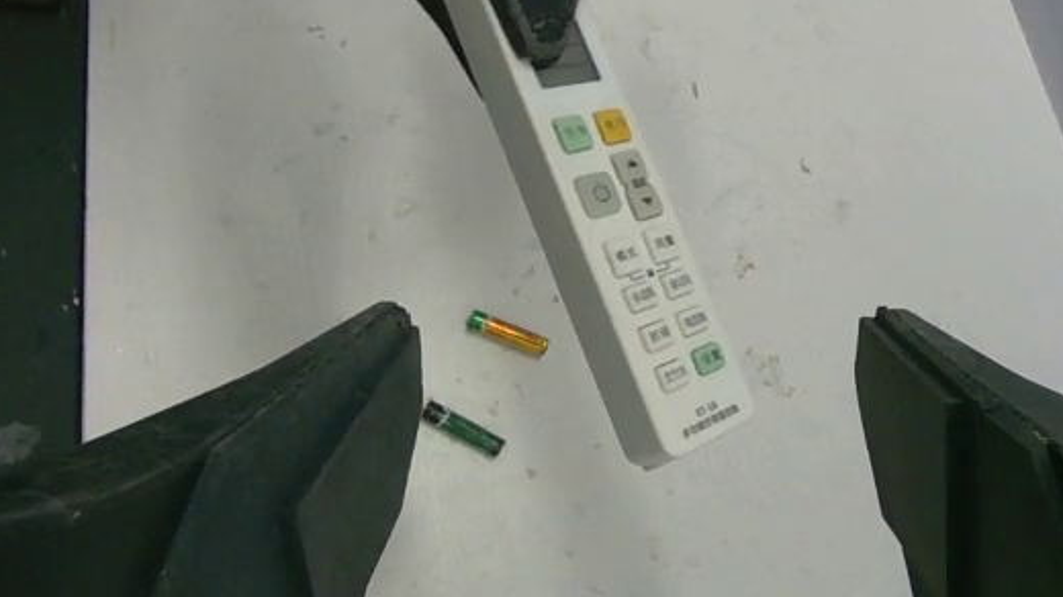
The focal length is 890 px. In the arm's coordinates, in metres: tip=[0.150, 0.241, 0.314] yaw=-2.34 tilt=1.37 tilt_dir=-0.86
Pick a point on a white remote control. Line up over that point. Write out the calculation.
White remote control: pixel (628, 277)
Going straight down, the gripper lands at: (365, 546)
Gap right in the image ~ 0.027 m
Gap up in the image ~ 0.043 m
Image right, in the arm's axes = (cos(yaw), sin(yaw)) = (cos(-2.34), sin(-2.34)) = (-0.696, -0.718)
Image up, in the arm's axes = (-sin(yaw), cos(yaw)) = (0.718, -0.696)
Move = gap right * image right + gap up * image up = 0.027 * (-0.696, -0.718) + 0.043 * (0.718, -0.696) = (0.012, -0.049) m
Target = tip + move = (0.150, 0.241) + (0.012, -0.049) = (0.162, 0.192) m
Distance to move = sqrt(0.012**2 + (-0.049)**2) = 0.050 m
Lined up already (within 0.02 m)? 0.050 >= 0.02, so no
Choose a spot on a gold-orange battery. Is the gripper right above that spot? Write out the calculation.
Gold-orange battery: pixel (526, 342)
Going straight down, the gripper lands at: (365, 546)
Gap right in the image ~ 0.066 m
Gap up in the image ~ 0.104 m
Image right, in the arm's axes = (cos(yaw), sin(yaw)) = (cos(-2.34), sin(-2.34)) = (-0.696, -0.718)
Image up, in the arm's axes = (-sin(yaw), cos(yaw)) = (0.718, -0.696)
Move = gap right * image right + gap up * image up = 0.066 * (-0.696, -0.718) + 0.104 * (0.718, -0.696) = (0.029, -0.120) m
Target = tip + move = (0.150, 0.241) + (0.029, -0.120) = (0.179, 0.121) m
Distance to move = sqrt(0.029**2 + (-0.120)**2) = 0.123 m
Lined up (within 0.02 m)? 0.123 >= 0.02, so no
